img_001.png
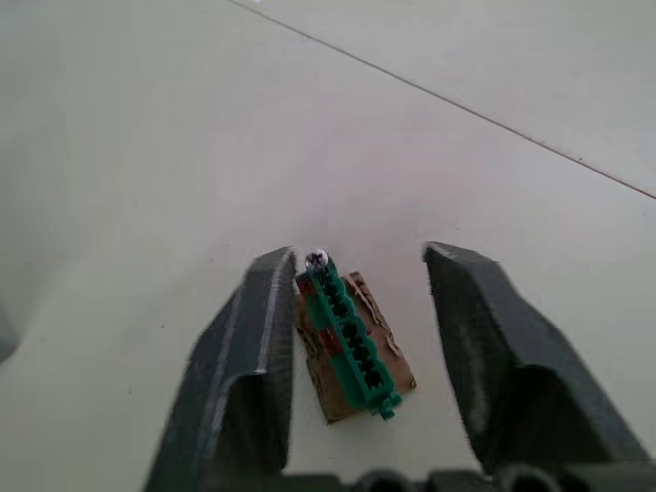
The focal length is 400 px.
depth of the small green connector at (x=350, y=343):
112 millimetres
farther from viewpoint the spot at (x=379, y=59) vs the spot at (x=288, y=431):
the spot at (x=379, y=59)
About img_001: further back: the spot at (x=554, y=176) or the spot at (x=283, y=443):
the spot at (x=554, y=176)
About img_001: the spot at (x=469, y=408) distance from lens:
73 millimetres
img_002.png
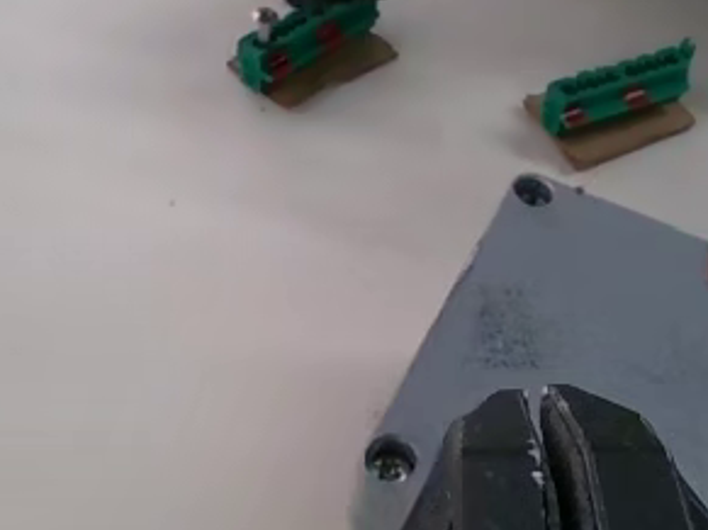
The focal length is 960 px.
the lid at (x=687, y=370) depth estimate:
144 millimetres
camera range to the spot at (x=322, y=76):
261 millimetres
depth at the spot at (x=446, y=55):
271 millimetres
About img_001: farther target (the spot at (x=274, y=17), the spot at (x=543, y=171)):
the spot at (x=274, y=17)
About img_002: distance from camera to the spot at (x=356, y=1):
253 millimetres
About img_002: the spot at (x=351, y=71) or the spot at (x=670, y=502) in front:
the spot at (x=670, y=502)
